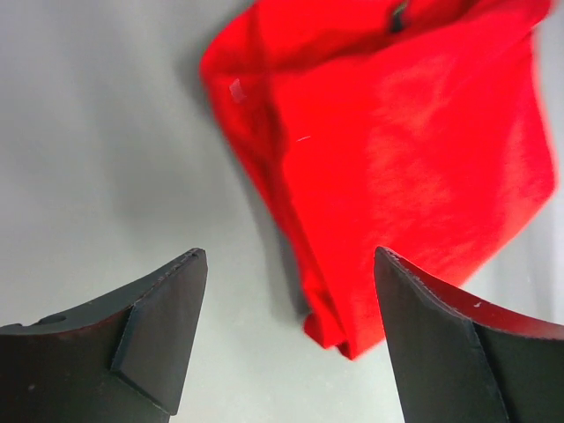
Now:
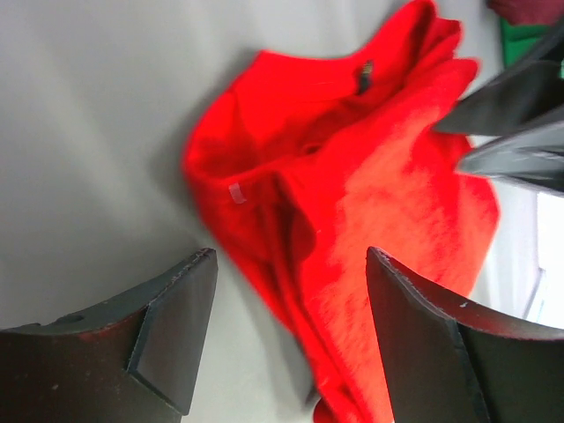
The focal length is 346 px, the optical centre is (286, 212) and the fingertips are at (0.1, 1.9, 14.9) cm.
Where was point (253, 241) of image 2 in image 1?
[253, 138]
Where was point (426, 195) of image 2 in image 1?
[456, 143]
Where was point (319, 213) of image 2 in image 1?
[305, 127]
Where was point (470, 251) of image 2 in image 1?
[504, 213]
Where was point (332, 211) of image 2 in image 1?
[324, 128]
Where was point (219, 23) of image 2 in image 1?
out of view
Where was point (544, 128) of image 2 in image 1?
out of view
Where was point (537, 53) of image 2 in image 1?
out of view
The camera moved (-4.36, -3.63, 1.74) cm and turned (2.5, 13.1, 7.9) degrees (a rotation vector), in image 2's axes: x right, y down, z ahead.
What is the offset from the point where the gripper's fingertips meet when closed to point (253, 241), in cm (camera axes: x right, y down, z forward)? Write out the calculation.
In image 1: (253, 138)
Lens distortion: small
With the camera's turn undone = (253, 138) rotated by (-2.5, -13.1, -7.9) degrees = (161, 161)
Disparity in x = 161 - 253 = -92 px
Pixels from centre = 161 - 286 = -125 px
Depth = (focal length · move right - pixels from centre · move ahead) / disparity = (346 · (-4.36) - (-125) · 1.74) / (-92) = (-1508.56 - (-217.5)) / (-92) = -1291.06 / (-92) = 14.0 cm
Right of the camera = (x - centre x) · depth / focal length = (253 - 286) · 14.0 / 346 = -1.3 cm
Down from the camera = (y - centre y) · depth / focal length = (241 - 212) · 14.0 / 346 = 1.2 cm
From the fingertips = (right, down, depth) - fingertips = (-1.3, 1.2, 14.0) - (0.1, 1.9, 14.9) = (-1.4, -0.7, -0.9) cm
Between the fingers? maybe
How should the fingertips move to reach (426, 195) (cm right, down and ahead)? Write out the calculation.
In image 1: (456, 143)
Lens distortion: small
With the camera's turn undone = (456, 143) rotated by (-2.5, -13.1, -7.9) degrees = (357, 148)
Disparity in x = 357 - 426 = -69 px
Pixels from centre = 357 - 286 = 71 px
Depth = (focal length · move right - pixels from centre · move ahead) / disparity = (346 · (-4.36) - 71 · 1.74) / (-69) = (-1508.56 - 123.54) / (-69) = -1632.1 / (-69) = 23.7 cm
Right of the camera ≈ 9.7 cm
Down from the camera ≈ -1.2 cm
From the fingertips = (right, down, depth) - fingertips = (9.7, -1.2, 23.7) - (0.1, 1.9, 14.9) = (9.6, -3.1, 8.8) cm
Between the fingers? no
